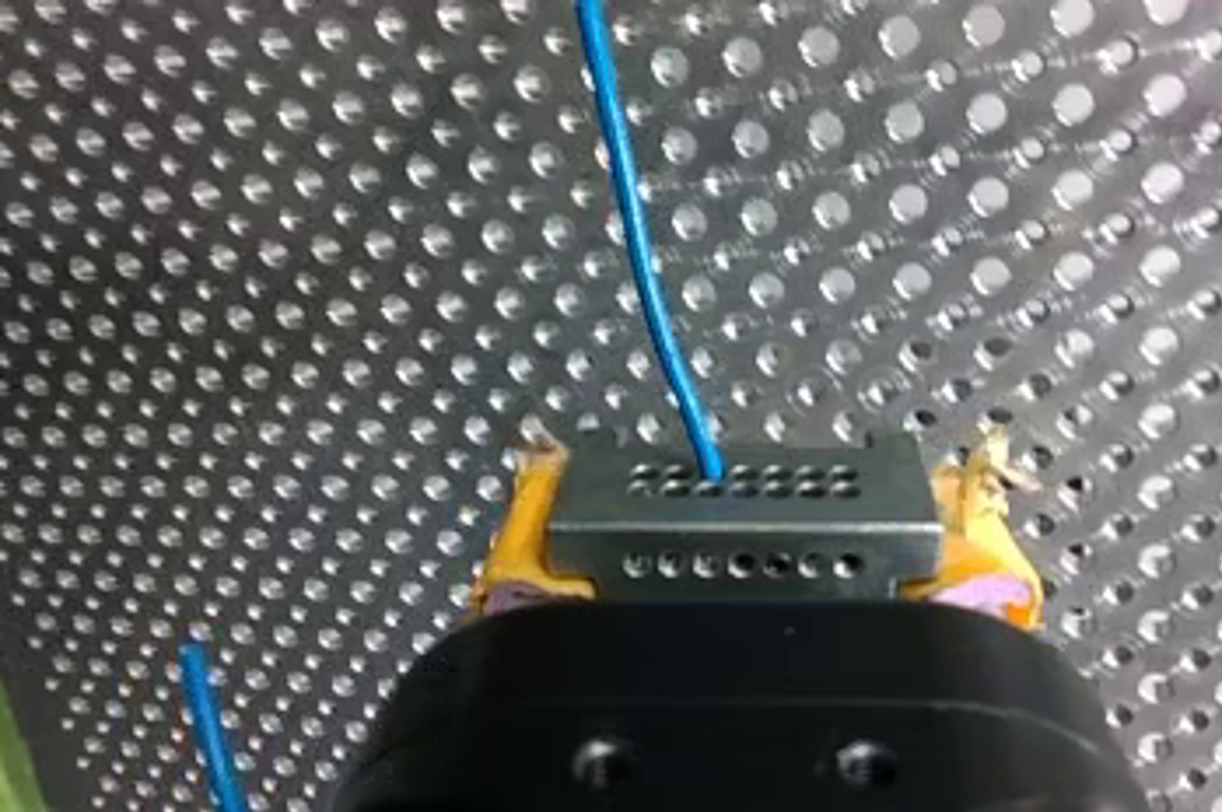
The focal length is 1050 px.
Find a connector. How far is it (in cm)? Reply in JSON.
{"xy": [737, 540], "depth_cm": 11.7}
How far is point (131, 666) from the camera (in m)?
0.427
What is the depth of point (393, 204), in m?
0.314
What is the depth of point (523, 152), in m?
0.295
